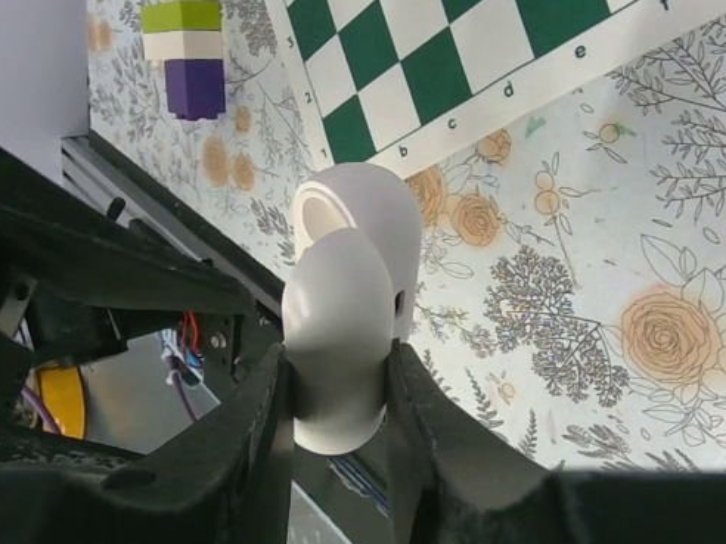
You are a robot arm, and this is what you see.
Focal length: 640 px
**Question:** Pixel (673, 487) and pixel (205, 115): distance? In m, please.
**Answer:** about 0.476 m

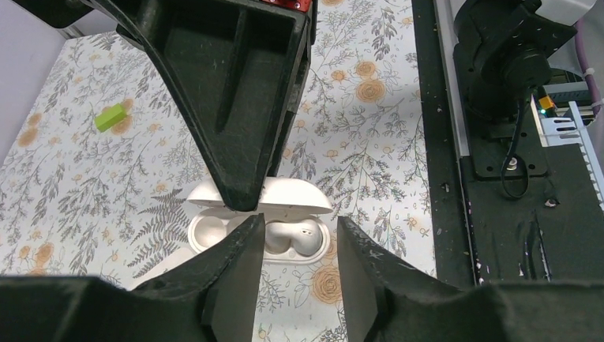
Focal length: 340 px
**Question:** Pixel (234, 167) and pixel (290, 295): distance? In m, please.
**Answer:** about 0.262 m

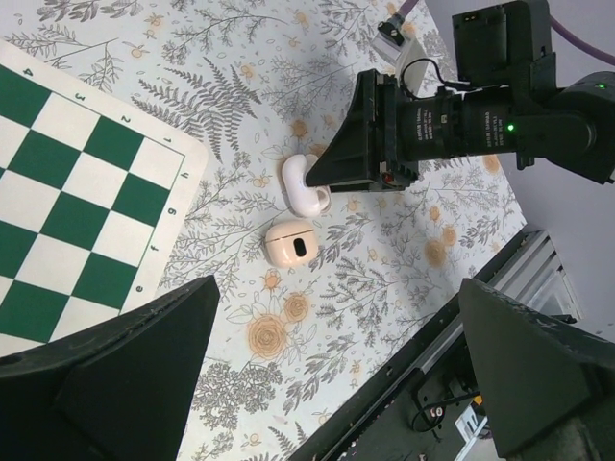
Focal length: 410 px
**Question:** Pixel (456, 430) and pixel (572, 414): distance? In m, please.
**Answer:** about 0.494 m

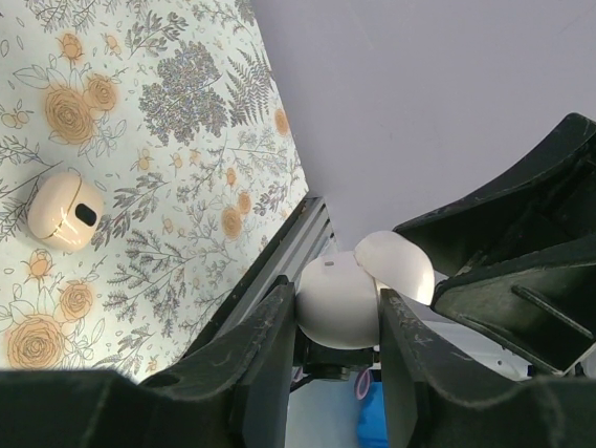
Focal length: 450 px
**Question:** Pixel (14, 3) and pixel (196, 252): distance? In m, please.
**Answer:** about 0.252 m

